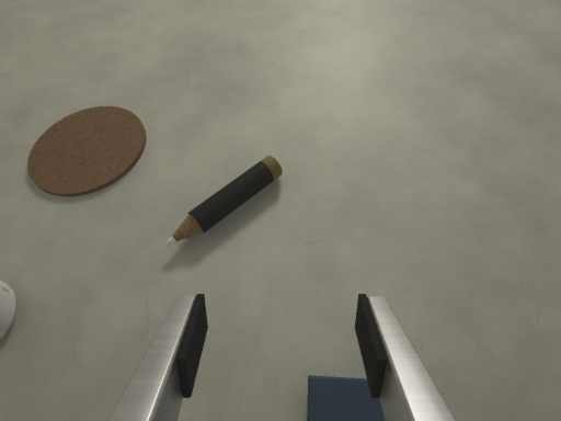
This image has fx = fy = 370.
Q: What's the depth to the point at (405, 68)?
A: About 33.6 centimetres.
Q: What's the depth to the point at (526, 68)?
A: About 32.3 centimetres.
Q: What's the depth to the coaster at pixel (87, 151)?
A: About 30.6 centimetres.
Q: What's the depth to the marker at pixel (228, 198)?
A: About 25.3 centimetres.
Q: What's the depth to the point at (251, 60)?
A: About 36.1 centimetres.
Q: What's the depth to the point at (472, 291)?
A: About 22.1 centimetres.
